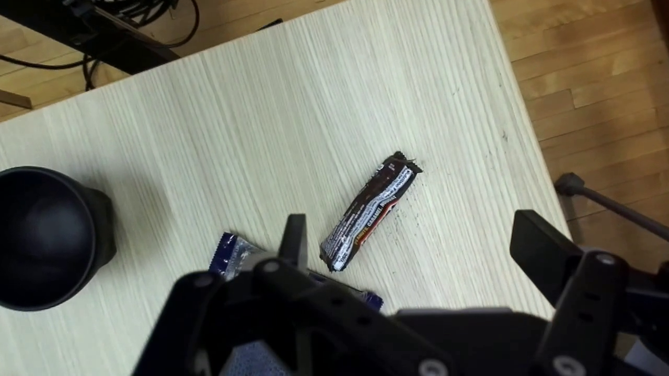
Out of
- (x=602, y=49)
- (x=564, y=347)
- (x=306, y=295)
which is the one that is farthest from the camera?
(x=602, y=49)

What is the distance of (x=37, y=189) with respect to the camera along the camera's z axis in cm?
35.6

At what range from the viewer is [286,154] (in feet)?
1.233

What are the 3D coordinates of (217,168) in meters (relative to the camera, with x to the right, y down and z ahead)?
(-0.119, -0.015, 0.379)

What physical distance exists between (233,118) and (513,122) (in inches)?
10.71

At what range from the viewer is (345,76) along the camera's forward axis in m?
0.373

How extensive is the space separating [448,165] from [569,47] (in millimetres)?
959

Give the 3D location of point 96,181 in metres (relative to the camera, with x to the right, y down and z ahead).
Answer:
(-0.243, -0.002, 0.383)

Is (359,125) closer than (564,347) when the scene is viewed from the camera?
No

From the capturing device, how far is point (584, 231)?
3.576 feet

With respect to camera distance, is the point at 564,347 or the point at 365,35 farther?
the point at 365,35

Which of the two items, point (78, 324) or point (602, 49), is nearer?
point (78, 324)

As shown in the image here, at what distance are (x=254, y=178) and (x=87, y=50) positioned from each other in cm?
52.3

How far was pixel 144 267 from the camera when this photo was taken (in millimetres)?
382

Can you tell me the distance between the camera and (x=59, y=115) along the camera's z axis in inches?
15.10

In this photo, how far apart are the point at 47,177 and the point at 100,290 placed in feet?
0.406

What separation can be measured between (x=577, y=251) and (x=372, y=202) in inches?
9.12

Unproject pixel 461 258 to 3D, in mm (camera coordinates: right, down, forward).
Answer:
(120, 73, 370)

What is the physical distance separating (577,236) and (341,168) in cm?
100.2

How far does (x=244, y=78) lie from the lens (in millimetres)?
376

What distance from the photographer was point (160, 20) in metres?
1.109

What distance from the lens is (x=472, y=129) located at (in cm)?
36.9

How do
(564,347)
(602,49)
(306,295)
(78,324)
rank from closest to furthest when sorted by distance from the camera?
(564,347) < (306,295) < (78,324) < (602,49)
